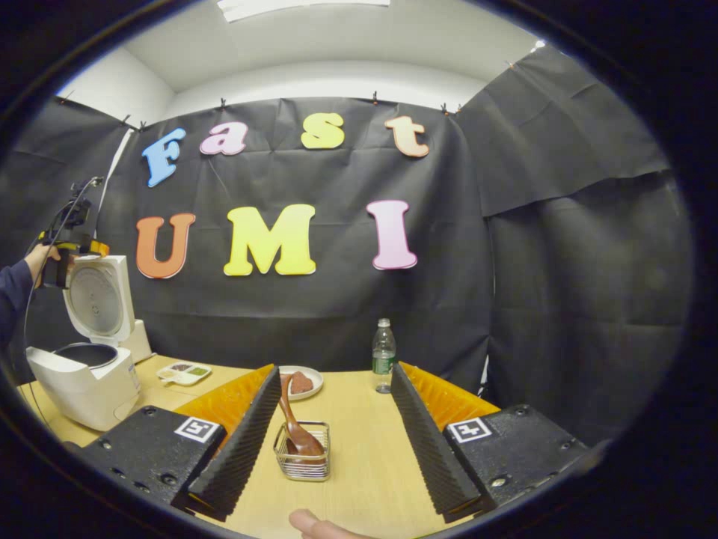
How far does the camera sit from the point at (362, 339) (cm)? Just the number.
82.0
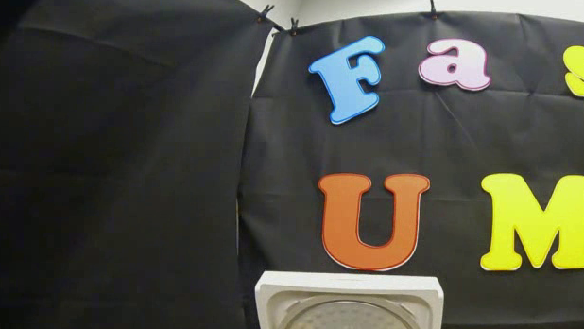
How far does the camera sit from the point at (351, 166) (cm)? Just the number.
85.1
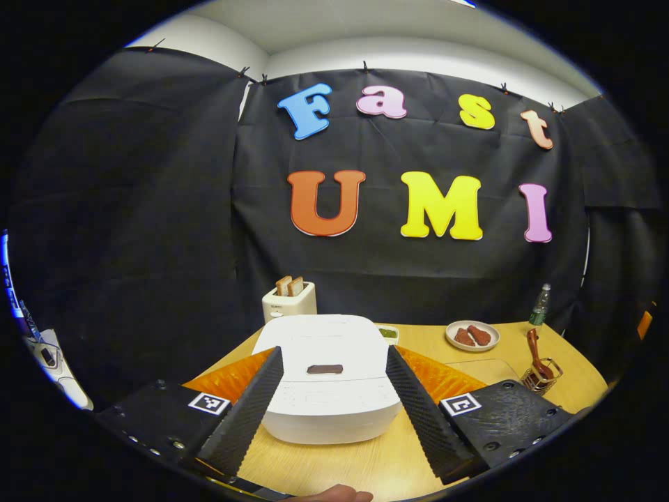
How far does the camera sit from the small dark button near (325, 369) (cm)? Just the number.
25.6
